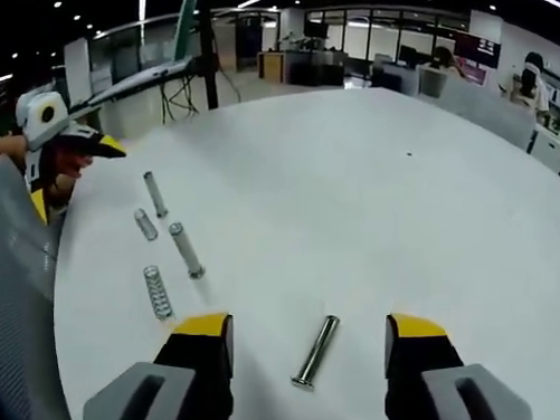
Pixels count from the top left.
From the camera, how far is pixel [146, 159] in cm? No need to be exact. 41 centimeters
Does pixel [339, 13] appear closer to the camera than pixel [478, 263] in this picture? no
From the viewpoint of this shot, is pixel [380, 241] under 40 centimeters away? yes
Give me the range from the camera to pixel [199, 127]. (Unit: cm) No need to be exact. 52 centimeters
